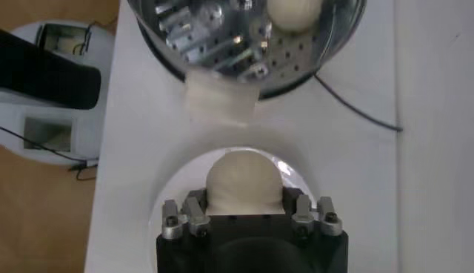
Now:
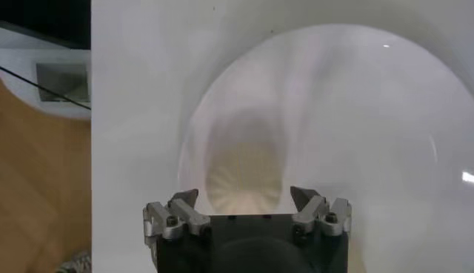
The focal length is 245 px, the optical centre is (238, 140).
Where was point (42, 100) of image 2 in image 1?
[24, 148]
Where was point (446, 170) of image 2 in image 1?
hidden
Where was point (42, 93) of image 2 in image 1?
[26, 144]
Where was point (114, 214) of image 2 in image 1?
[102, 254]
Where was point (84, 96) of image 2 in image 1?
[63, 146]
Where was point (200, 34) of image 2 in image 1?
[168, 143]
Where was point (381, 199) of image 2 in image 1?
hidden
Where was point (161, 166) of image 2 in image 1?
[136, 222]
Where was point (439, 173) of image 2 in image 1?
hidden
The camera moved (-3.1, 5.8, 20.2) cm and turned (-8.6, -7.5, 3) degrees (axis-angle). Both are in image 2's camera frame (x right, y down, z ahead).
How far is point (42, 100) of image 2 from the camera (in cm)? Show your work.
Same point in image 1: (24, 148)
Lens distortion: small
Corrected for the turn = (24, 148) rotated by (8.6, 7.5, -3) degrees = (74, 121)
Parallax in x = 74 - 42 = 32 px
Pixels from centre = 74 - 238 = -164 px
Depth = (focal length * move right - pixels from centre * move ahead) / parallax = (245 * (-3.1) - (-164) * 20.2) / 32 = (-759.5 - (-3312.8)) / 32 = 2553.3 / 32 = 79.8 cm
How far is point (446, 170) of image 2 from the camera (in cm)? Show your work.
Same point in image 1: hidden, so can't triangulate
Depth by eye ~ 25.9 cm
